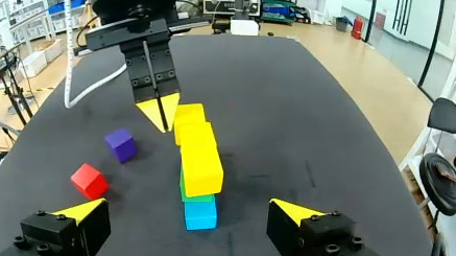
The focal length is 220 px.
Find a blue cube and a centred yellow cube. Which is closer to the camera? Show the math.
Blue cube: at (200, 213), depth ≈ 20.1 cm
Centred yellow cube: at (200, 161), depth ≈ 17.3 cm
Depths: 17.3 < 20.1
Answer: centred yellow cube
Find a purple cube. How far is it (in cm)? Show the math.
Pixel: (121, 142)
Edge pixels: (114, 130), (130, 158)
Size in the image = √((130 − 114)² + (158 − 130)²) = 32 px
Actual size ≈ 4.3 cm
Depth = focal length × actual size / size in the image = 220 × 4.3 / 32 = 29.6 cm
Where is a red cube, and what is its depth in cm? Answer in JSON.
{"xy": [89, 180], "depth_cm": 22.9}
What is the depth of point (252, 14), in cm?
325.4
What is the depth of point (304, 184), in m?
0.249
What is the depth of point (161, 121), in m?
0.210
